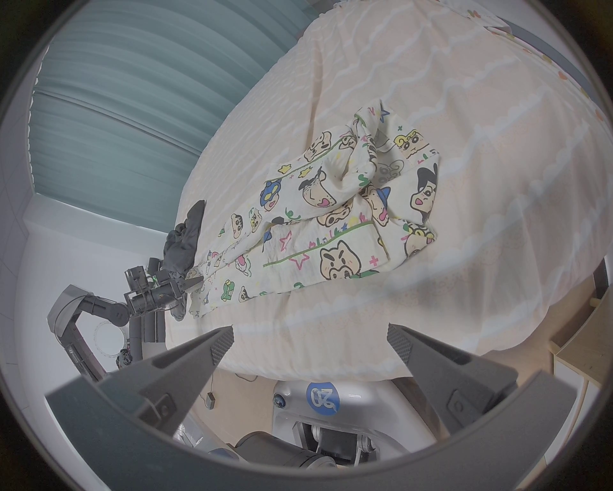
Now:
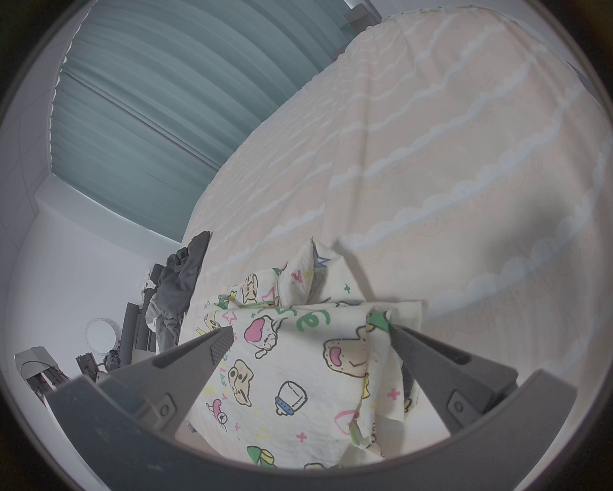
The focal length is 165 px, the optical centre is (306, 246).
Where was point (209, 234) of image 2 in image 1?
[203, 202]
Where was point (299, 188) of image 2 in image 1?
[268, 146]
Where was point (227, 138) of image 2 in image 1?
[206, 125]
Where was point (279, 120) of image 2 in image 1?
[252, 102]
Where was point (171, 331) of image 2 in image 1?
[181, 287]
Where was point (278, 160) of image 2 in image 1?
[254, 133]
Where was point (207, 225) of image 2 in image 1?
[200, 198]
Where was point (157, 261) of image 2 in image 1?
[152, 255]
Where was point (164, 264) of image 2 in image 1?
[159, 256]
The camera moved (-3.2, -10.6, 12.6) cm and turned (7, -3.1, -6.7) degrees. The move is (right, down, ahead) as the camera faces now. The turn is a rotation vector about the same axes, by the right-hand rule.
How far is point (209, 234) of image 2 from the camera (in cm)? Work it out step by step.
In image 1: (203, 202)
Lens distortion: too large to triangulate
Estimated depth ~ 50.9 cm
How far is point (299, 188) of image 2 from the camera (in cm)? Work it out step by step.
In image 1: (268, 146)
Lens distortion: too large to triangulate
Estimated depth ~ 25.6 cm
